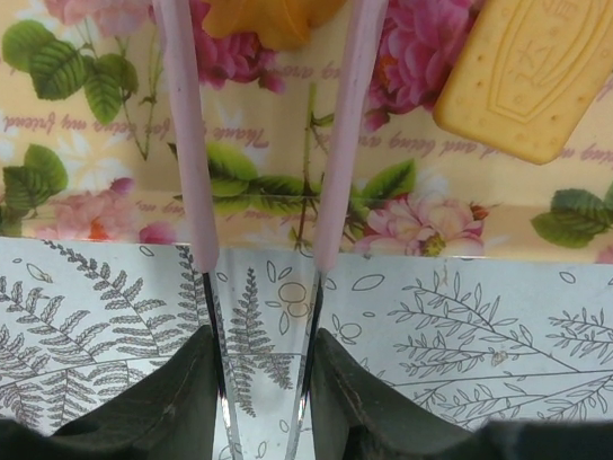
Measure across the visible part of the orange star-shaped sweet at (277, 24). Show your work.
Actual span ≈ 2.9 cm
Edge pixels: (203, 24), (320, 24)
Apparent span = 320 - 203 = 117 px
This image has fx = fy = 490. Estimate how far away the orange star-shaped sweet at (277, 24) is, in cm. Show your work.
Depth = focal length · actual span / apparent span = 490 · 2.9 / 117 = 12.1 cm
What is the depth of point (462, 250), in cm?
13.2
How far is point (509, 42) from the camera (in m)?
0.112
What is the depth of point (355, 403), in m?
0.086
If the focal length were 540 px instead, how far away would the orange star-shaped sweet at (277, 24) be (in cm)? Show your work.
Depth = focal length · actual span / apparent span = 540 · 2.9 / 117 = 13.4 cm
